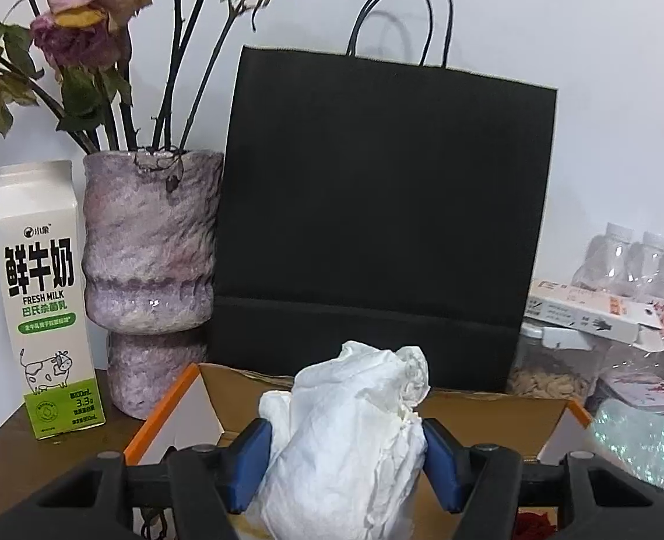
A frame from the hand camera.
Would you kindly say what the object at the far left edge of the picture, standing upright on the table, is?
A carton of fresh milk.
What distance separates the crumpled white tissue wad near (349,446) from the camera?
Maybe 12.0 centimeters.
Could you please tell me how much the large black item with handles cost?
Sorry, the photo can't show that.
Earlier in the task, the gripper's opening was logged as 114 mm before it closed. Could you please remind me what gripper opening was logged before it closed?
The logged gripper opening was 114 mm.
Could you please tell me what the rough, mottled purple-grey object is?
A vase.
